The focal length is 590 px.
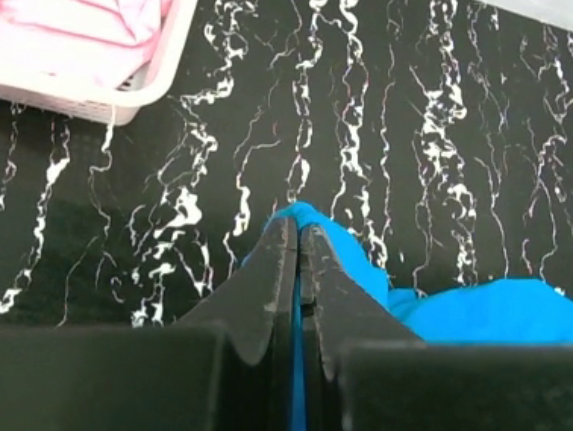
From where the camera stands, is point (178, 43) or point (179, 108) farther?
point (179, 108)

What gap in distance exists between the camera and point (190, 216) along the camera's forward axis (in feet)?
1.852

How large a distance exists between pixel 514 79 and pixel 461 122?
0.122 metres

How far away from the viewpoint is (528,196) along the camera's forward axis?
0.681 m

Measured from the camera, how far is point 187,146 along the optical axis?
0.592 meters

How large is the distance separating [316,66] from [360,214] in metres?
0.189

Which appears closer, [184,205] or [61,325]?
[61,325]

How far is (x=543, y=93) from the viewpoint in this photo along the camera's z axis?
75.8 centimetres

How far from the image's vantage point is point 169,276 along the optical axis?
537mm

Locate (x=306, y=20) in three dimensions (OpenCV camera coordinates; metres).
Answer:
(0.025, -0.237, 0.702)

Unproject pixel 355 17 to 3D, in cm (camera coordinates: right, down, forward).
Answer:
(8.7, -24.9, 72.3)

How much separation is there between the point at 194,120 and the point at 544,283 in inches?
16.23

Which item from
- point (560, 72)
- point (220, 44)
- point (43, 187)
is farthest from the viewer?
point (560, 72)

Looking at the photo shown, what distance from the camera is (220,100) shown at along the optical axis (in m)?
0.624

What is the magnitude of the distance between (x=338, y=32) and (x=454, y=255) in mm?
301

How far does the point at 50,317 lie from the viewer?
49.8 cm

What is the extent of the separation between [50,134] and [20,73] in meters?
0.105

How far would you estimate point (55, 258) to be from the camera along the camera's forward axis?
51.7cm

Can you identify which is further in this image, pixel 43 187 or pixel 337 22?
pixel 337 22

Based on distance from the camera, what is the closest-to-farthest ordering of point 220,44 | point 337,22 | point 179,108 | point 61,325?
point 61,325 < point 179,108 < point 220,44 < point 337,22

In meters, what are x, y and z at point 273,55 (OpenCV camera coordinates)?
(-0.015, -0.184, 0.667)

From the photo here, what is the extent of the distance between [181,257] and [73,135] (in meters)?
0.157

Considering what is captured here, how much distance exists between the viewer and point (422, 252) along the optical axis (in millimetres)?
614
